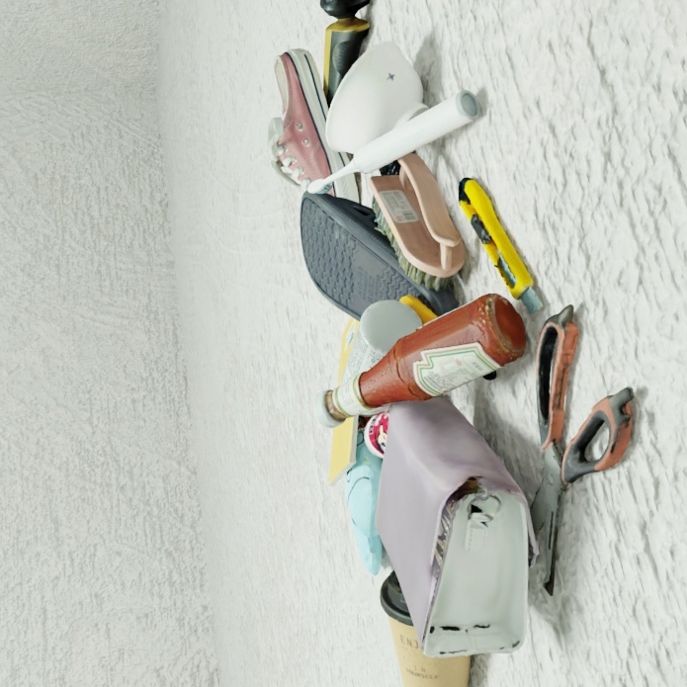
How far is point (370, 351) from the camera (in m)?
0.838
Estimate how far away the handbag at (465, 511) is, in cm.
74.8
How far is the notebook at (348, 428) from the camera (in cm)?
110.7
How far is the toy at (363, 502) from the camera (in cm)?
107.5
